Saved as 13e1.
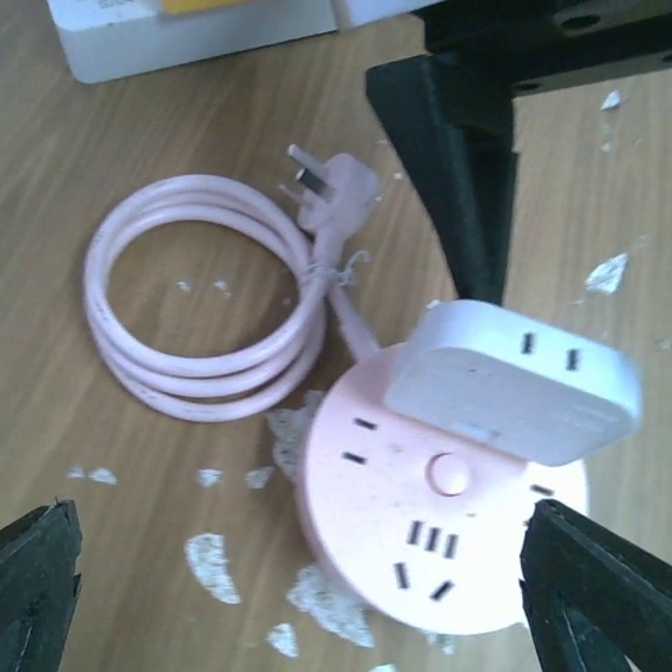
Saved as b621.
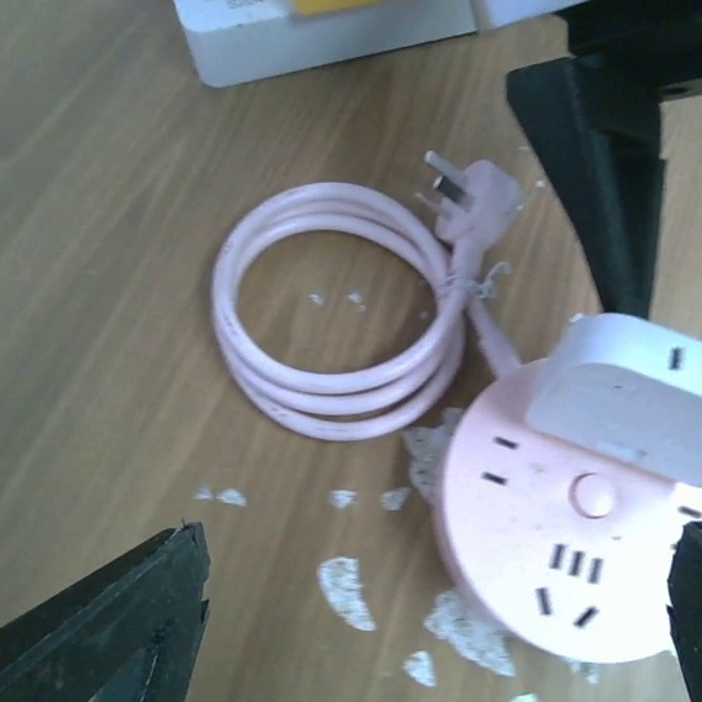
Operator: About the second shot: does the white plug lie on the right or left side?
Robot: right
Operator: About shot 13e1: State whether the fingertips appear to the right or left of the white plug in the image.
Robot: left
